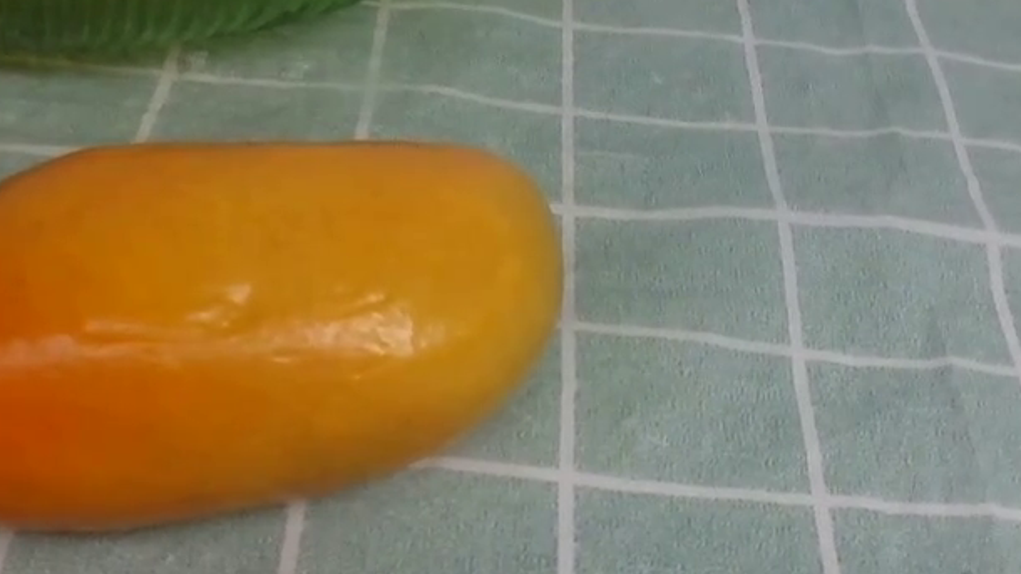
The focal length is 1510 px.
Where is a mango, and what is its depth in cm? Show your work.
Position in the image: (191, 328)
Opposite edges: (203, 145), (209, 515)
Apparent size = sqrt((209 - 203)^2 + (515 - 145)^2) = 370 px
Physical size ≈ 6.3 cm
Distance = focal length * physical size / apparent size = 1510 * 6.3 / 370 = 25.7 cm
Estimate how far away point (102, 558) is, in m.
0.26
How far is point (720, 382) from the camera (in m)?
0.30
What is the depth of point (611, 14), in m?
0.40
